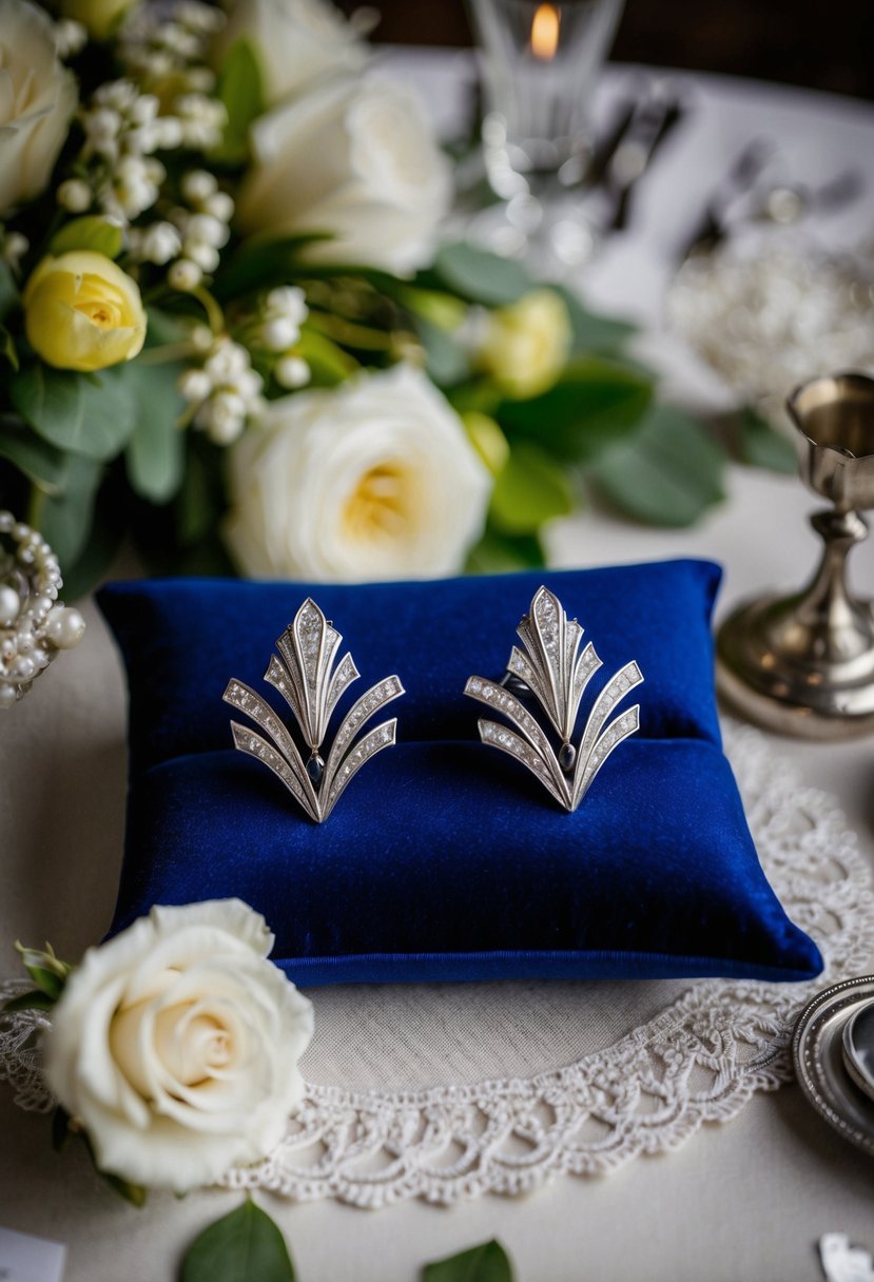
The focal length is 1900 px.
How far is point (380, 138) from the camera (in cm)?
41.6
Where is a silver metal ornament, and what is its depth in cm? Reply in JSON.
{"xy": [557, 700], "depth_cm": 33.7}
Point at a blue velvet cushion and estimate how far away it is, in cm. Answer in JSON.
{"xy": [449, 796], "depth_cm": 33.5}
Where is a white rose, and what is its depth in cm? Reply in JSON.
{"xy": [180, 1045], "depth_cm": 28.6}
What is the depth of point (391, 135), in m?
0.418
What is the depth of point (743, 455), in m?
0.469
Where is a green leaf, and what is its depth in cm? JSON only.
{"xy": [581, 409], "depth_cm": 44.6}
